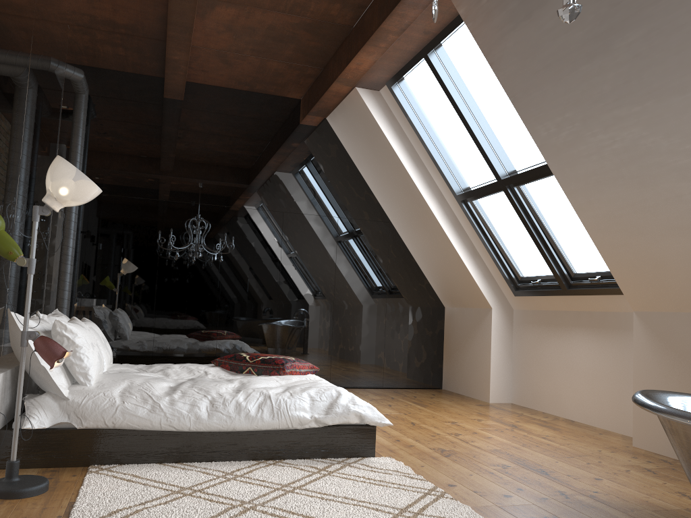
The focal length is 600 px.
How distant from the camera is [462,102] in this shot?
5.22 meters

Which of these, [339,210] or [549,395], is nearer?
[549,395]

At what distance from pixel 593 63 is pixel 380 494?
8.92 feet

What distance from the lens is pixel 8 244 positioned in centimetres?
280

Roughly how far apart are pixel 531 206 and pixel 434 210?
1.22 meters

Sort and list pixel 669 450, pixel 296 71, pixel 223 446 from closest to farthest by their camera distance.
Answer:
pixel 223 446 → pixel 669 450 → pixel 296 71

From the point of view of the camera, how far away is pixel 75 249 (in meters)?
6.21

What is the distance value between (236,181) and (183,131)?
0.78 m

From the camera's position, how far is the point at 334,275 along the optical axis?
7047mm

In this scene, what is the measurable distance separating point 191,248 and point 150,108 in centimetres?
159

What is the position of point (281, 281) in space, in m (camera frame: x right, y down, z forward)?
(-0.73, 0.26, 6.85)

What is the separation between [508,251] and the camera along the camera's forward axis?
608cm

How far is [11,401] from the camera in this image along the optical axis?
10.9ft

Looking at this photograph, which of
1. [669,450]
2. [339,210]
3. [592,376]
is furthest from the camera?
[339,210]

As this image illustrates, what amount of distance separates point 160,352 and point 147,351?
0.43 ft

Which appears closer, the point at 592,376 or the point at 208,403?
the point at 208,403

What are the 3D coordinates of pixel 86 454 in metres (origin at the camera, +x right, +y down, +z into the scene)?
(-1.39, 1.05, 3.20)

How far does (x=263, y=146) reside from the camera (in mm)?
6894

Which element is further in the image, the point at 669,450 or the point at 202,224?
the point at 202,224

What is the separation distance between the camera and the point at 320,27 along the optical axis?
525cm

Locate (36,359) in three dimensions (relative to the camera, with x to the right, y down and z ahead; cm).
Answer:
(-165, 54, 320)

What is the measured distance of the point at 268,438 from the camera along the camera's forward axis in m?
3.50

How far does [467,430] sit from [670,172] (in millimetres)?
2421
